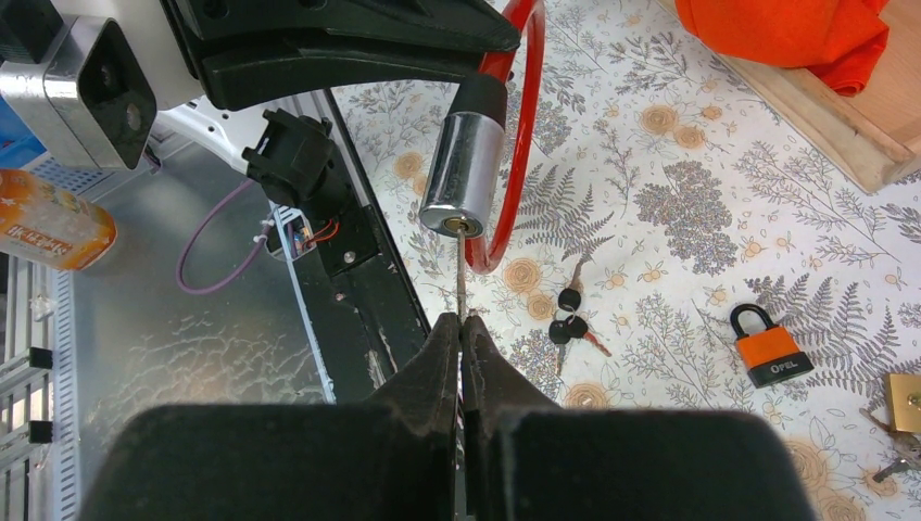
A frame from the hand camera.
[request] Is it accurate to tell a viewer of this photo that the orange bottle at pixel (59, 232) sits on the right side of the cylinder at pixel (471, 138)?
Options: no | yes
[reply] no
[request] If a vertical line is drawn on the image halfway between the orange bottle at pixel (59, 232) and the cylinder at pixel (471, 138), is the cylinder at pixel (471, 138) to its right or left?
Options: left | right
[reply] right
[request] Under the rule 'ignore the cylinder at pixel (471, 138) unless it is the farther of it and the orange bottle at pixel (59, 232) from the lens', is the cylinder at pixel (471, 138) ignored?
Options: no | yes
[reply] yes
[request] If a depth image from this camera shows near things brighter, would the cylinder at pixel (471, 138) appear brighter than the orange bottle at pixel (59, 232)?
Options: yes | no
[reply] yes
